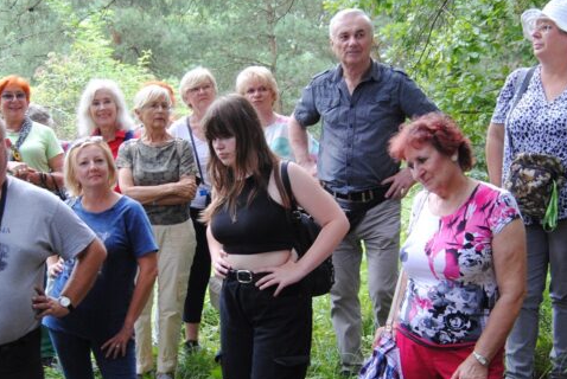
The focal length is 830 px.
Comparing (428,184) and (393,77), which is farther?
(393,77)

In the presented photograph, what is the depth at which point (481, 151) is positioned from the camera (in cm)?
708

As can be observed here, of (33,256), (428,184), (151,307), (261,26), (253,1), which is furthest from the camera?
(261,26)

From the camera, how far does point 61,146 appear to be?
232 inches

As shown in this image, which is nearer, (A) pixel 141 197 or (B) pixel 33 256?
(B) pixel 33 256

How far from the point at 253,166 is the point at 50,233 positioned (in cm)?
93

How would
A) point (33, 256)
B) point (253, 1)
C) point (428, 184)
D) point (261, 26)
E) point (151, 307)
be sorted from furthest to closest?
point (261, 26)
point (151, 307)
point (253, 1)
point (33, 256)
point (428, 184)

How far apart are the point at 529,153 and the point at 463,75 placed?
2222mm

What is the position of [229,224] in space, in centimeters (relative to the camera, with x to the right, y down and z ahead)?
(-22, 14, 335)

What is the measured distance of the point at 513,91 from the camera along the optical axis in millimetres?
4009

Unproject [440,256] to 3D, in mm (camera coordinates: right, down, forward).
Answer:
(539, 232, 2861)

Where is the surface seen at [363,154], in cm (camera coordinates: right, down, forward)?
(42, -18, 444)

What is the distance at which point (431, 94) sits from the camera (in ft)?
20.1

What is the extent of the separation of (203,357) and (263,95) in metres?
1.70

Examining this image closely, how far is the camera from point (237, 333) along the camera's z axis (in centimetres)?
339

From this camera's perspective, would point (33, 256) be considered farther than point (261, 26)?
No

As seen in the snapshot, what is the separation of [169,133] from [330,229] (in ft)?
6.99

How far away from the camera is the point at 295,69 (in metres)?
16.5

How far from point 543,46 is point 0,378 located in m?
2.78

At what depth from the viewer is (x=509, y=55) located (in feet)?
22.6

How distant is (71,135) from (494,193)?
551 inches

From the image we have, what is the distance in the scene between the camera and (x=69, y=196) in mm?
4304

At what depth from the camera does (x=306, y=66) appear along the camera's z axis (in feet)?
54.5
